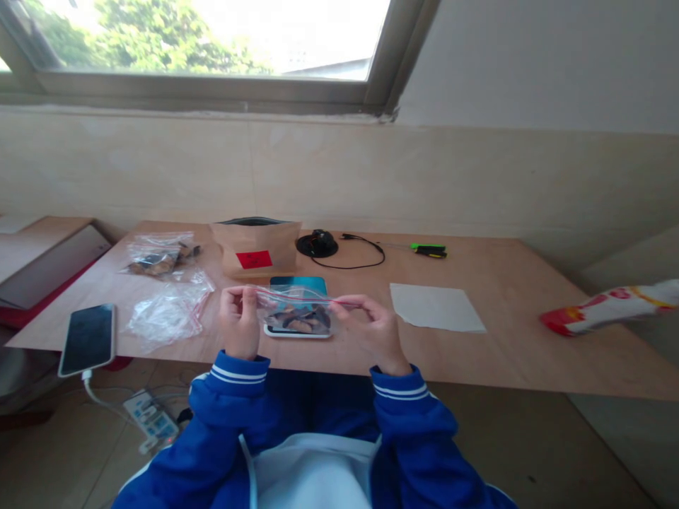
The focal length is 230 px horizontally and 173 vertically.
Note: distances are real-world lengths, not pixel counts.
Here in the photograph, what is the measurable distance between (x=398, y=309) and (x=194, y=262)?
20.26 inches

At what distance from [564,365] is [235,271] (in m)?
0.662

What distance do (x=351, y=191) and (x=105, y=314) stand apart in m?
0.682

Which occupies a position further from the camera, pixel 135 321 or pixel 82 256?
pixel 82 256

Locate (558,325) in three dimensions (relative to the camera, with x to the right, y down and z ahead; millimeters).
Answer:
(413, 185, 557)

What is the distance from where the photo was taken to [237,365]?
24.7cm

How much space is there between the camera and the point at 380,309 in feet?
1.005

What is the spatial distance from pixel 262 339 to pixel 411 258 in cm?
48.6

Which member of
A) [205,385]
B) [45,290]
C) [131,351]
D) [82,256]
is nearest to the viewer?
[205,385]

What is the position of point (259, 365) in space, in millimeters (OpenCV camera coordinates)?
(-96, 181, 259)

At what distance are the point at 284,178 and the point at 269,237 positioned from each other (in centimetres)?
28.1

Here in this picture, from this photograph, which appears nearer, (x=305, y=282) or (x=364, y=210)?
(x=305, y=282)

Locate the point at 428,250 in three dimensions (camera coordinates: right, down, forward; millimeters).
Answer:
(243, -15, 724)

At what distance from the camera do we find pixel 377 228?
74.8 cm

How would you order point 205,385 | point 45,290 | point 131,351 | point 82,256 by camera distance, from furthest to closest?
point 82,256 > point 45,290 > point 131,351 > point 205,385

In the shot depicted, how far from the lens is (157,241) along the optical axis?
19.64 inches

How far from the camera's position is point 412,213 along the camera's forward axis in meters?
0.701

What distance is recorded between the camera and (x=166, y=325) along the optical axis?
387 millimetres

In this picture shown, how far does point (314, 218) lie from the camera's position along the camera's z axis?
0.695m

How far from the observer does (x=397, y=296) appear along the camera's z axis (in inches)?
22.61

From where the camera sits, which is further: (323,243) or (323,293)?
(323,243)

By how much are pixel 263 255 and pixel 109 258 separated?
43.6cm

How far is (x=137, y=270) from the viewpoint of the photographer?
1.504ft
